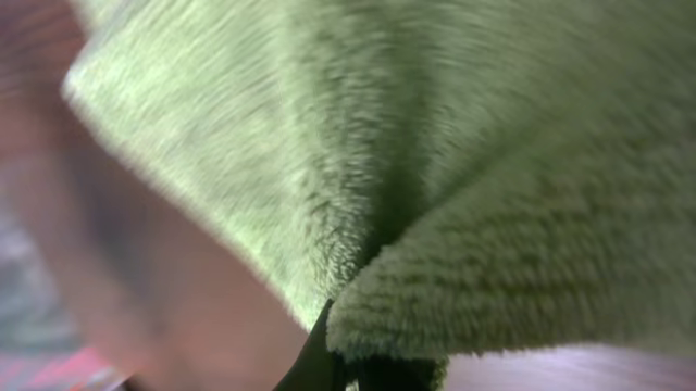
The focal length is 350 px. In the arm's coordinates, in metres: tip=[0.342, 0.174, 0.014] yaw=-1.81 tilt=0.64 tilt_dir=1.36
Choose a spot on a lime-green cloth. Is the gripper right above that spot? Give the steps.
Lime-green cloth: at (484, 229)
Spot straight below the gripper: (393, 274)
Error right in the image ≈ 0.028 m
Error up in the image ≈ 0.034 m
Image right, in the arm's axes = (cos(yaw), sin(yaw)) = (cos(-1.81), sin(-1.81)) = (-0.237, -0.972)
Image up, in the arm's axes = (-sin(yaw), cos(yaw)) = (0.972, -0.237)
Move = error right × image right + error up × image up = 0.028 × (-0.237, -0.972) + 0.034 × (0.972, -0.237) = (0.026, -0.035) m
Goal = tip + move = (0.342, 0.174) + (0.026, -0.035) = (0.368, 0.139) m
Distance to move = √(0.026² + (-0.035)²) = 0.044 m
Lined up (within 0.02 m)? 0.044 ≥ 0.02, so no
